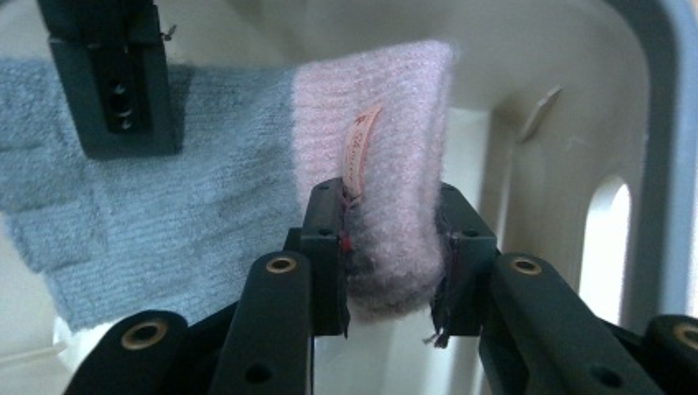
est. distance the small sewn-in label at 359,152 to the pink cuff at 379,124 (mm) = 10
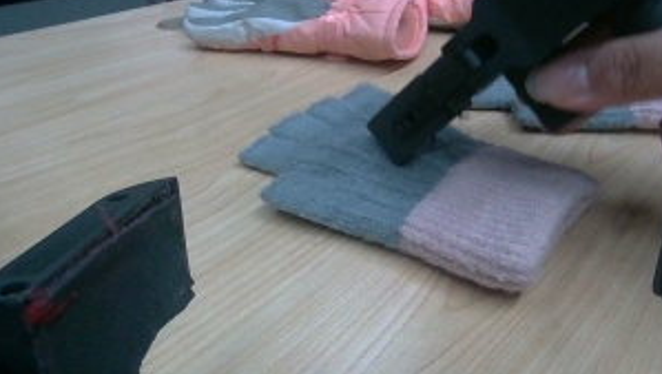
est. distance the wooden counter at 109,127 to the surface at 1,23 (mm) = 1434
